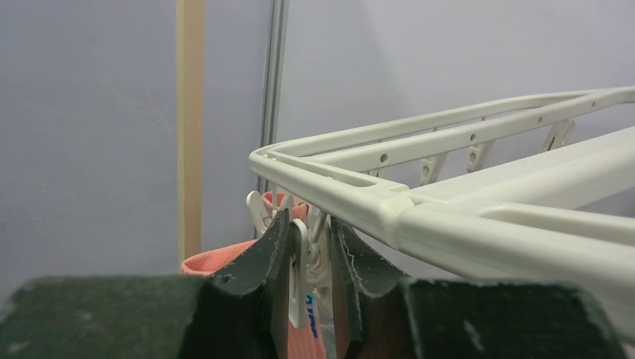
Question: Range to the spot at pixel (125,341)?
Answer: 3.0 cm.

Question: Range to the spot at pixel (343,76)?
Answer: 62.2 cm.

Question: Range to the spot at pixel (287,87)?
Answer: 75.3 cm.

Question: Range to the spot at pixel (424,42)?
Answer: 49.0 cm.

Question: Range to the spot at pixel (104,57)?
Answer: 57.4 cm.

Question: Range to the spot at pixel (610,68)?
Answer: 33.8 cm.

Question: What's the depth to the spot at pixel (197,74)?
Answer: 32.8 cm.

Question: need distance the spot at pixel (343,76) to the spot at pixel (104,57)
Answer: 43.4 cm.

